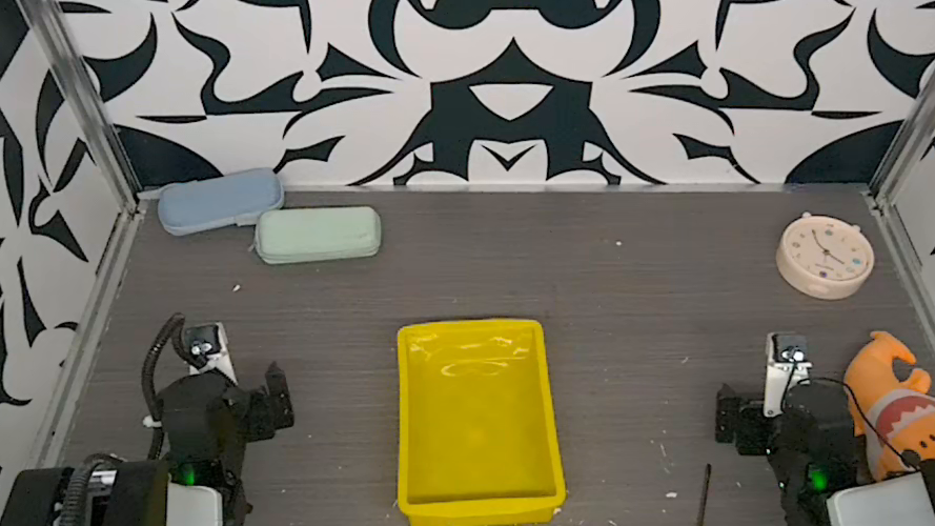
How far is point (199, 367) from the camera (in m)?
0.81
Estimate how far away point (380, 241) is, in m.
1.15
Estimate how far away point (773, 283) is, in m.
1.13
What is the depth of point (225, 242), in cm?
116.7
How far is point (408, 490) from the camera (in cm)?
85.6
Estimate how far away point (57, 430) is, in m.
1.04
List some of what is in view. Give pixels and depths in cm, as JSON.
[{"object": "blue glasses case", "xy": [183, 208], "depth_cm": 118.1}, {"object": "beige round alarm clock", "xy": [822, 257], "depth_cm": 112.2}, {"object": "green glasses case", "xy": [328, 230], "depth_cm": 114.5}, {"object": "yellow plastic bin", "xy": [480, 445], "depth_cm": 97.2}]
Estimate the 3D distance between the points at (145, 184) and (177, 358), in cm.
57.3
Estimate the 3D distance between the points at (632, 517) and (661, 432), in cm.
11.6
